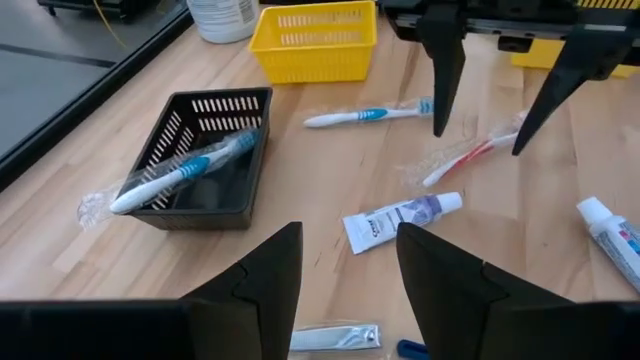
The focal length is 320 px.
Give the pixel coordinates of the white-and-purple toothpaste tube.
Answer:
(400,217)

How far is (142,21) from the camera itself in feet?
8.843

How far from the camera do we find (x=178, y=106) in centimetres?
34.5

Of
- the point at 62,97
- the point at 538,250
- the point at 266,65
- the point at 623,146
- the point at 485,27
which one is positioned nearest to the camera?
the point at 485,27

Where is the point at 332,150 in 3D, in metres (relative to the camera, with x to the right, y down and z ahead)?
(0.010, -0.035, 0.347)

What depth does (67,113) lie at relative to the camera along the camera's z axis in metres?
0.405

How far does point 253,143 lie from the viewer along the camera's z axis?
1.122 feet

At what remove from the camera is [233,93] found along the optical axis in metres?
0.341

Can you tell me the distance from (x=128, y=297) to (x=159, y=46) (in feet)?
1.346

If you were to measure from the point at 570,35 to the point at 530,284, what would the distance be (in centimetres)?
18.8

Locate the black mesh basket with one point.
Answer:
(222,201)

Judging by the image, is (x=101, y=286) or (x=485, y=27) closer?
(x=485, y=27)

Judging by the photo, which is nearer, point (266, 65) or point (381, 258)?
point (381, 258)

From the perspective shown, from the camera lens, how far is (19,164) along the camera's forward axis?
1.202ft

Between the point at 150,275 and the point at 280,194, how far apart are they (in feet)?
0.438

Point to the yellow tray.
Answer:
[318, 40]

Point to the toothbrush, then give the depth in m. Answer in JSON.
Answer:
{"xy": [180, 172], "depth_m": 0.286}

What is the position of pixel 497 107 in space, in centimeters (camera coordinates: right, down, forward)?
(19.8, -8.5, 36.4)

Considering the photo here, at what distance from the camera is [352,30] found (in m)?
0.459

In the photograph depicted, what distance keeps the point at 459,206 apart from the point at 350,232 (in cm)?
9.6

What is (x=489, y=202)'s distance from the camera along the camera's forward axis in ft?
0.953
